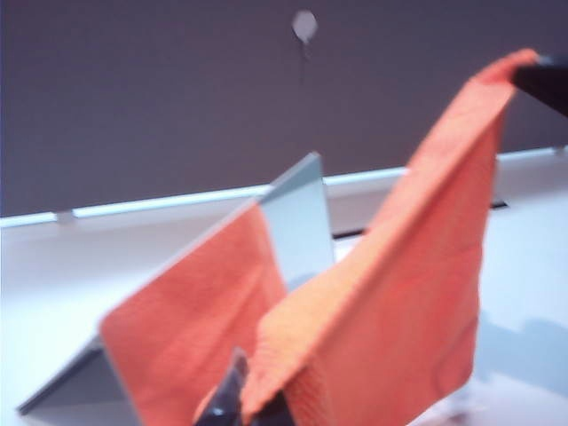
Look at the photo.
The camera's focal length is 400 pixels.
[request] Work out how far the surface at 102,91 is from the camera's viewpoint. In inches, please.
[reply] 17.8 in
[request] Work out how far the surface at 257,44 is from the camera's viewpoint. In inches, please.
[reply] 19.3 in
[request] Work out how far the surface at 244,174 is from the camera's viewpoint. In inches, please.
[reply] 23.5 in
